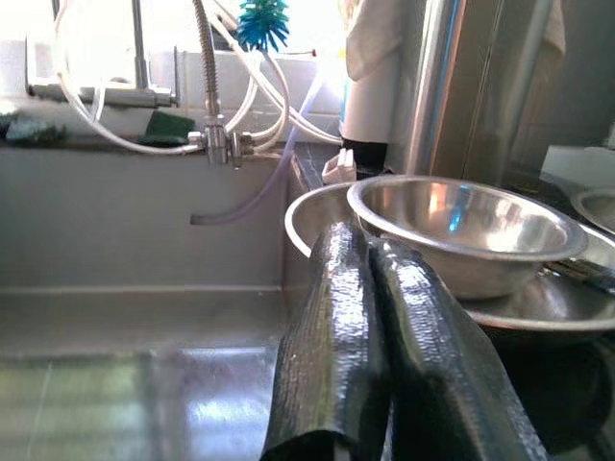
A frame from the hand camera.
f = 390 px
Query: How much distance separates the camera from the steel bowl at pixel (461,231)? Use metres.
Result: 0.24
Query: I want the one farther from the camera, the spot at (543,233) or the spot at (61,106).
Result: spot at (61,106)
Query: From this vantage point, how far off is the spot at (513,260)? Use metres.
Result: 0.18
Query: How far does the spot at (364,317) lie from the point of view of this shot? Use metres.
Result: 0.06
